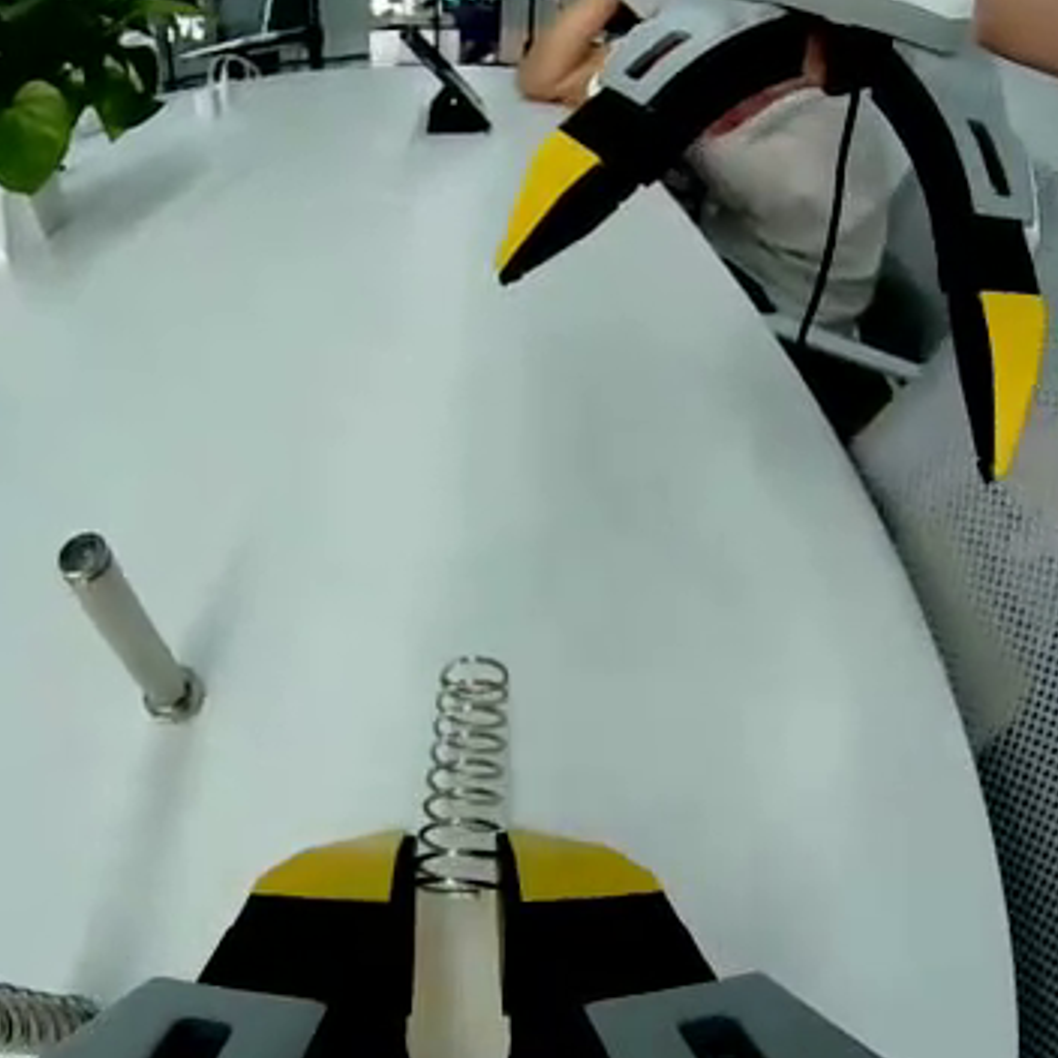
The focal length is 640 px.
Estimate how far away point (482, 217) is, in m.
0.38
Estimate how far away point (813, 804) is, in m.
0.13
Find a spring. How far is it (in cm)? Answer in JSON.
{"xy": [476, 683], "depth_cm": 15.7}
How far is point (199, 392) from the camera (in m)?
0.25
